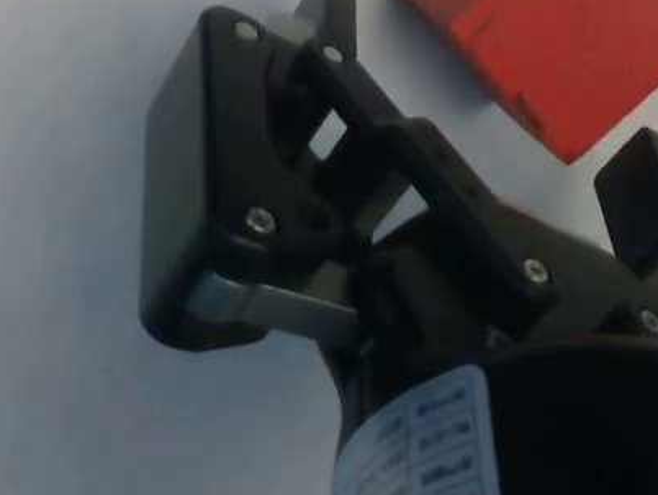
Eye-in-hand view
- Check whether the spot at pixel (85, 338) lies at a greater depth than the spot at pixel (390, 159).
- Yes
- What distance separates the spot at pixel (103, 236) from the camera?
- 0.265 m
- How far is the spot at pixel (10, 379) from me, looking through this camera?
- 0.277 m
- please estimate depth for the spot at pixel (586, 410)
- 0.115 m
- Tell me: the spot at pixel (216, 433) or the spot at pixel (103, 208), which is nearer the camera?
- The spot at pixel (103, 208)
